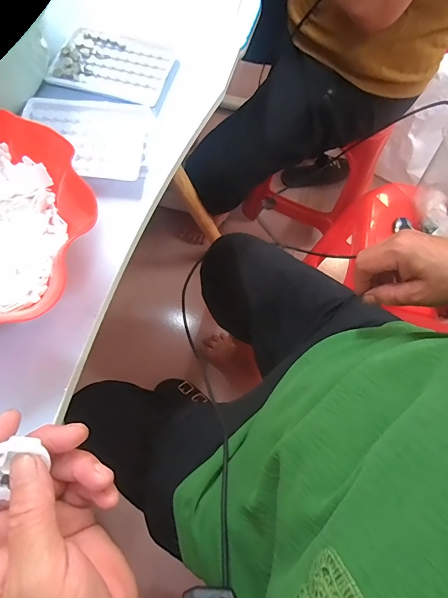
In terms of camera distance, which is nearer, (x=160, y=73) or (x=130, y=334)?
(x=160, y=73)

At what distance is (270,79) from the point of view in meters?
0.669

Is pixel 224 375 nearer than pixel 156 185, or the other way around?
pixel 156 185

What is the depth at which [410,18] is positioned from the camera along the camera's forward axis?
0.546 m

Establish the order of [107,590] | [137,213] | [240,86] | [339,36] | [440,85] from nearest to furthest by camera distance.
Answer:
[107,590] < [137,213] < [339,36] < [440,85] < [240,86]

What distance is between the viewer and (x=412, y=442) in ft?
0.609

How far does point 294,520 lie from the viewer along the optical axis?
0.242 m

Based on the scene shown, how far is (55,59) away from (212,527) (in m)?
0.527

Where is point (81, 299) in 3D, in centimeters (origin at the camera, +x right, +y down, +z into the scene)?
(-12.7, 0.1, 32.0)

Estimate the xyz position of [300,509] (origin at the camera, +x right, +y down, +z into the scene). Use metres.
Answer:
(0.051, 0.140, 0.240)

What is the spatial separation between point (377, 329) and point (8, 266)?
0.384 m

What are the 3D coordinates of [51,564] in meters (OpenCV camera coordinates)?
(-0.077, 0.119, 0.161)

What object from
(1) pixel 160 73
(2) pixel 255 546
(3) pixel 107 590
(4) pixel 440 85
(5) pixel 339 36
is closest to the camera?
(3) pixel 107 590

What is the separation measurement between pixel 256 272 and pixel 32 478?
41.9 cm

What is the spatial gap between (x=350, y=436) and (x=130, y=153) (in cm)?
32.6

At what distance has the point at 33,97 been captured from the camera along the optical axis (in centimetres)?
38.5

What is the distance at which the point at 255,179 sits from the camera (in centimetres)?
80.5

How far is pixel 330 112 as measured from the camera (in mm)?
671

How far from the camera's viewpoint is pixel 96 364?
0.983 m

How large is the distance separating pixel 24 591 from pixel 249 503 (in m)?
0.197

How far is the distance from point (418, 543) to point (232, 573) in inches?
8.99

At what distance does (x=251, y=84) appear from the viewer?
130.2cm

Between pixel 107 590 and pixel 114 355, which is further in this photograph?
pixel 114 355
